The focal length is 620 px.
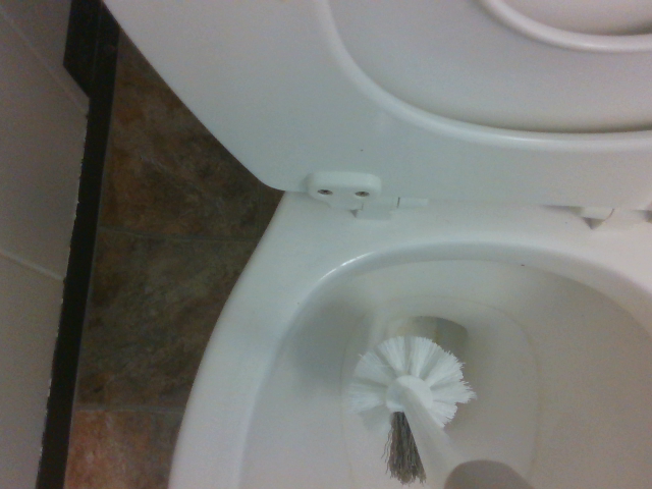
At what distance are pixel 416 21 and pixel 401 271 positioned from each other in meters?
0.26

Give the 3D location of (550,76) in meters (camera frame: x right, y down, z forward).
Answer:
(0.089, -0.067, 0.247)

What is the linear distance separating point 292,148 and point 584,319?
28.2 centimetres

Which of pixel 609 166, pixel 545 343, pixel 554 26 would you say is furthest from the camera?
pixel 545 343

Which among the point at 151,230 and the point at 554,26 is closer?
the point at 554,26

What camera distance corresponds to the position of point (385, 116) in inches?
10.45

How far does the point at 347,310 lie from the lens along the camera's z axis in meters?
0.46

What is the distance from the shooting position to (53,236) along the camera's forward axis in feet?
2.07

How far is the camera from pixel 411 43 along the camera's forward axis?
0.23 meters

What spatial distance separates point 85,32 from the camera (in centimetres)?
68.9

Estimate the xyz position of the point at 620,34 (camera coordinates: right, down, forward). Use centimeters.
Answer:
(10.8, -7.7, 22.9)

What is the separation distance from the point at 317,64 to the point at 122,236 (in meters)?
0.56

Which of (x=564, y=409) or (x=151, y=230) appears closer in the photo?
(x=564, y=409)

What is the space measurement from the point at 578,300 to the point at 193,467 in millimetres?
291

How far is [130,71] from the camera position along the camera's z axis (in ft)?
2.55

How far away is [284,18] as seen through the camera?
0.21m

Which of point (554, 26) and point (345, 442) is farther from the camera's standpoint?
point (345, 442)

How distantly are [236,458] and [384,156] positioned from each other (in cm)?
18.5

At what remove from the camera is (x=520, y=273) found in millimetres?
463

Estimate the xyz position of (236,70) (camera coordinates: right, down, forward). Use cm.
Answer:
(-3.4, -6.7, 23.8)

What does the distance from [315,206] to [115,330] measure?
1.433 ft

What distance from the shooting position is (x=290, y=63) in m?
0.23

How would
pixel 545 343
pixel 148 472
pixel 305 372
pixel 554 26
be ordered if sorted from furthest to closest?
pixel 148 472
pixel 545 343
pixel 305 372
pixel 554 26
